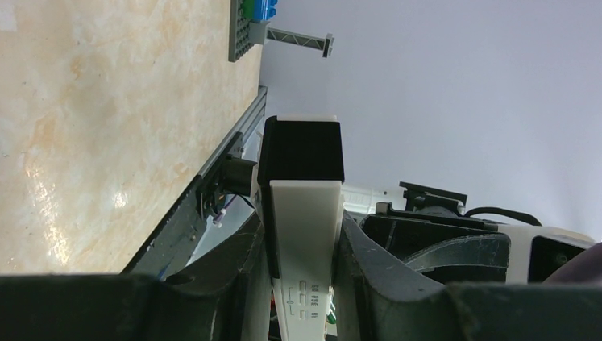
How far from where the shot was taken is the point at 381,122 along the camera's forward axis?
834mm

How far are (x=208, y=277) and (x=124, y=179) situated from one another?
278 millimetres

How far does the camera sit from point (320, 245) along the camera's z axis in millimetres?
108

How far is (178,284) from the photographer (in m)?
0.069

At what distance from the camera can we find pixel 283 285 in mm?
126

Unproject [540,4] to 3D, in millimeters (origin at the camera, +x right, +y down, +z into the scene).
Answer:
(455, -316, 652)

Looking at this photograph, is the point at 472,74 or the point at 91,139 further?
the point at 472,74

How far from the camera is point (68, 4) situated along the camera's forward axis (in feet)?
0.684

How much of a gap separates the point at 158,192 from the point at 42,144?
181mm

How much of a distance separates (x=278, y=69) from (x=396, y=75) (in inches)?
10.60

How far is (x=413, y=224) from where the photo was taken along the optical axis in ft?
0.844

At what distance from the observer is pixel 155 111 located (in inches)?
13.44

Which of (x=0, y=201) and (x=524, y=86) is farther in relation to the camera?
(x=524, y=86)

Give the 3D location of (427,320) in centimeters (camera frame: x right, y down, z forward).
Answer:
(1.5, 1.8, 4.0)

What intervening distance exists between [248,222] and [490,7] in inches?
29.54

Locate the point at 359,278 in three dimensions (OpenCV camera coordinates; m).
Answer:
(0.013, 0.023, 0.075)

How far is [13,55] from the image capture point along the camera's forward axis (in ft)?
0.594

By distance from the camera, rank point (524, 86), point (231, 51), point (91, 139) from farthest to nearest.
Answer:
point (524, 86) > point (231, 51) > point (91, 139)

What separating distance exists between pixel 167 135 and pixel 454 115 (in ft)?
2.149

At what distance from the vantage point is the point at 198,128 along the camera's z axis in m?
0.466

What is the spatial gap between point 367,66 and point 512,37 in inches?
11.44

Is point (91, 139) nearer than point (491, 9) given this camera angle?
Yes

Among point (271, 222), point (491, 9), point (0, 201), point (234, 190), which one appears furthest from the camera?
point (491, 9)
